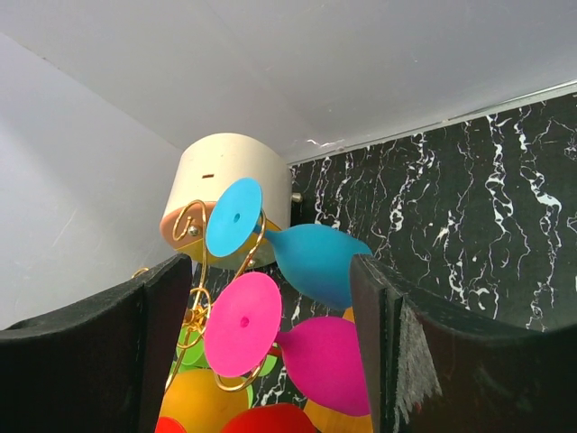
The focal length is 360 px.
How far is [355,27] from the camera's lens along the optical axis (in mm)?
547

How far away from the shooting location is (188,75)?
2.382 feet

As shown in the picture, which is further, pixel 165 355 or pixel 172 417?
pixel 172 417

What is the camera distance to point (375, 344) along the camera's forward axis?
4.34 inches

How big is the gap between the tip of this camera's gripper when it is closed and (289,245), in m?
0.18

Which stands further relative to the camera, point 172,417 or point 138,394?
point 172,417

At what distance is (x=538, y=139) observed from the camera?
51.6 cm

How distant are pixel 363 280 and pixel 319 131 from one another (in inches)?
27.57

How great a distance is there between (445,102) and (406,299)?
2.080 feet

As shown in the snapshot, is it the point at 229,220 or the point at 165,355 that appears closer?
the point at 165,355

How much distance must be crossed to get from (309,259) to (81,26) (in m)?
0.67

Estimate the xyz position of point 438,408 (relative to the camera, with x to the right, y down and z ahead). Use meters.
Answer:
(0.030, 0.038, 0.071)

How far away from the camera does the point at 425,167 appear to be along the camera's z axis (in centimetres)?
62.4

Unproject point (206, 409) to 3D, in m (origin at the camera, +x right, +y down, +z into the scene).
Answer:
(-0.090, 0.207, 0.385)

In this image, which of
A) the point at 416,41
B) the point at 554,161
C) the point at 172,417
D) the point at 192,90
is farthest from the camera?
the point at 192,90

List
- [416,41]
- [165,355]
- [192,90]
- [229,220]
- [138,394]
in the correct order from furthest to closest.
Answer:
[192,90] → [416,41] → [229,220] → [165,355] → [138,394]

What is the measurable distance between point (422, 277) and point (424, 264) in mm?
21

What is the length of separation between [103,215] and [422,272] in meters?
0.70

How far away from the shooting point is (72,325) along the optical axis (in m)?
0.07

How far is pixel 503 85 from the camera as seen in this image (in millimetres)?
567

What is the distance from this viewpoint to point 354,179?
72.3cm

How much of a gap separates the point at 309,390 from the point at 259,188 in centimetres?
17.9

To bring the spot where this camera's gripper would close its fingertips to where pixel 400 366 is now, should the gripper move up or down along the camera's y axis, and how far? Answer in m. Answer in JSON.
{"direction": "down", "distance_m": 0.020}

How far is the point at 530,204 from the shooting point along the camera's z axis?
1.591ft

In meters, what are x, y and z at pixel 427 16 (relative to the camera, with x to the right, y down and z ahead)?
(0.199, -0.291, 0.504)

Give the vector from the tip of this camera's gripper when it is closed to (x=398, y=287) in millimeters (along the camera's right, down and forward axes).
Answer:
(39, 3, -48)

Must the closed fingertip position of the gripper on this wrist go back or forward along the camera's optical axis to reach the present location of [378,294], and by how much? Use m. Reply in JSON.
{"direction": "back", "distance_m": 0.044}
